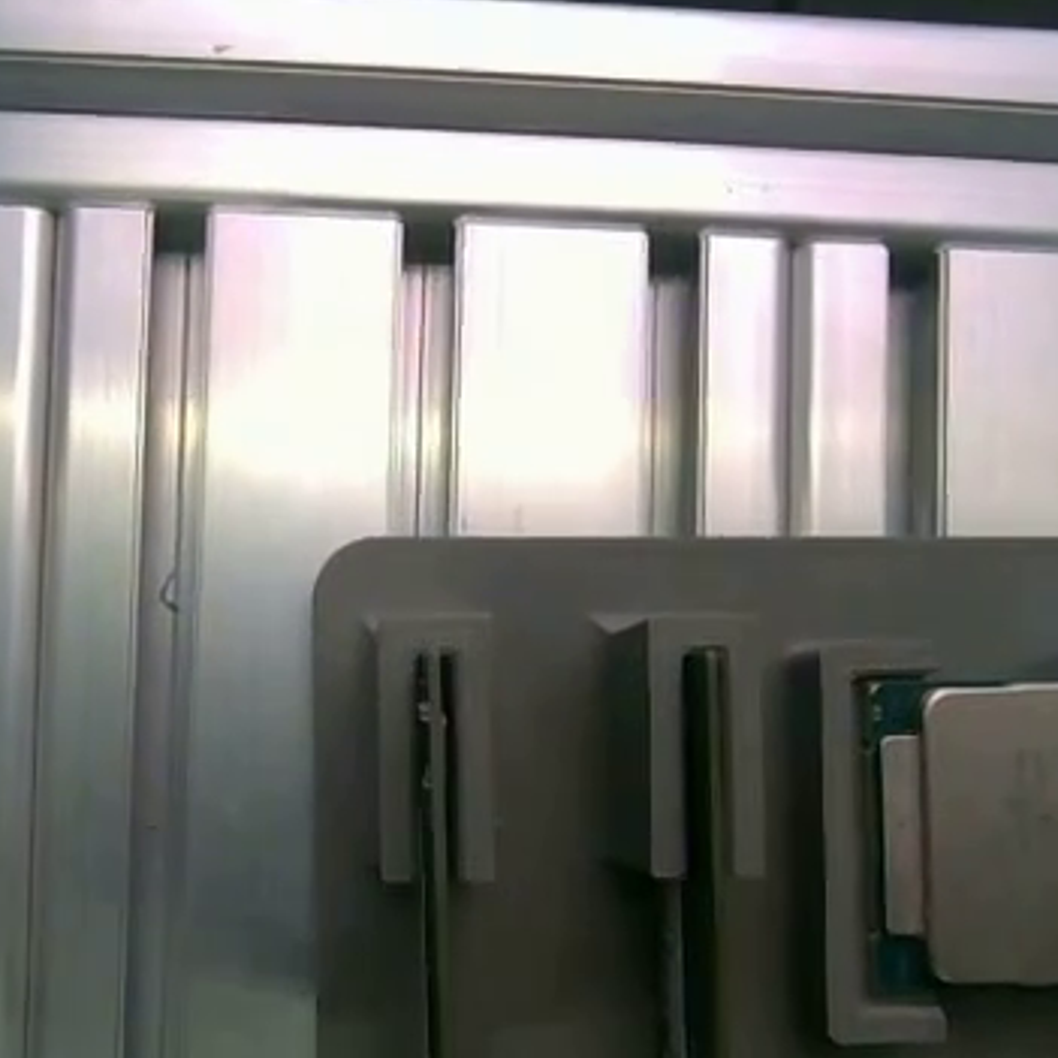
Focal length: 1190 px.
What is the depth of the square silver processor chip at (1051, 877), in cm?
17.1
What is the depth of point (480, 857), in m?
0.156
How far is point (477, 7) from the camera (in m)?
0.192
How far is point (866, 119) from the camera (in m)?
0.194
